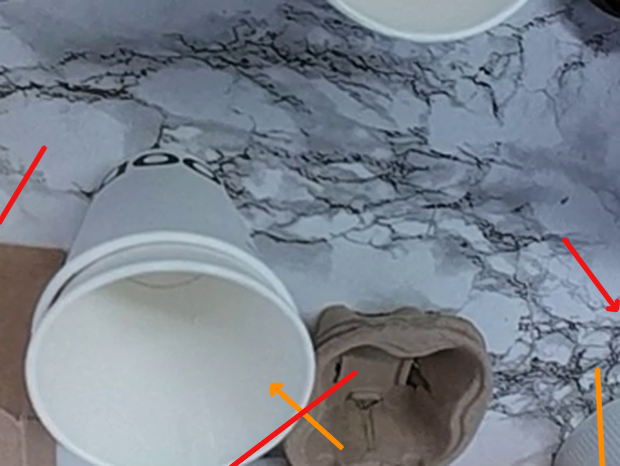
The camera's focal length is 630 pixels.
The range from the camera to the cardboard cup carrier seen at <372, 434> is 339 millimeters.
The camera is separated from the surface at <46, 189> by 274 millimeters.
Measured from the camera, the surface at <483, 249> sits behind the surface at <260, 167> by 52 millimeters.
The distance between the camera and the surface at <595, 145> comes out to 331 millimeters.
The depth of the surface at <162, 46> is 256 millimeters.
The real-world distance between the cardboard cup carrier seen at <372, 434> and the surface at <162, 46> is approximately 232 millimeters.
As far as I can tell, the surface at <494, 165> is 321 millimeters from the camera.
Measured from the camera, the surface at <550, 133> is 320 millimeters away.
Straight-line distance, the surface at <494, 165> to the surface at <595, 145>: 68 millimeters.
